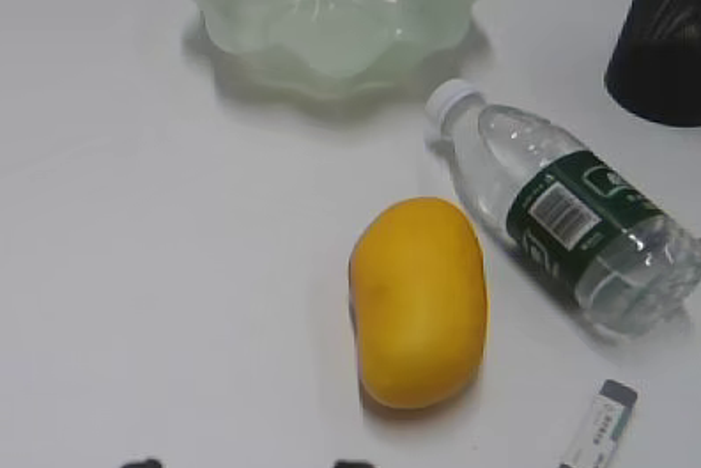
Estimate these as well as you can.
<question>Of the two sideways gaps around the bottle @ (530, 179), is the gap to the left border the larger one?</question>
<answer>Yes</answer>
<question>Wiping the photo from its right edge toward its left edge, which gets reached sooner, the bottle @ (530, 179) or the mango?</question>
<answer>The bottle</answer>
